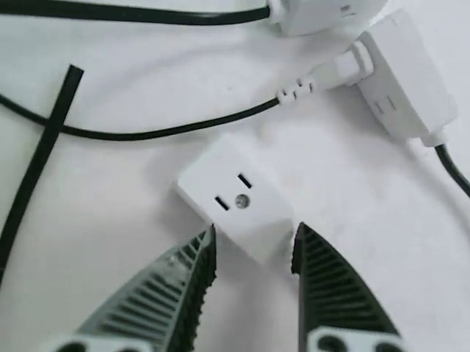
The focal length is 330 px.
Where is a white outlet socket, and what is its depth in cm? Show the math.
Pixel: (235, 194)
Edge pixels: (197, 159), (281, 245)
Span in the image = √((281 − 197)² + (245 − 159)²) = 120 px
Real span ≈ 5.0 cm
Distance = focal length × real span ÷ span in the image = 330 × 5.0 ÷ 120 = 13.8 cm
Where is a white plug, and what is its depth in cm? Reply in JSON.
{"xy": [345, 66], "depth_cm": 14.7}
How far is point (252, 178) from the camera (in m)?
0.135
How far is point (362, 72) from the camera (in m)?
0.147
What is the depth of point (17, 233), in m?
0.140
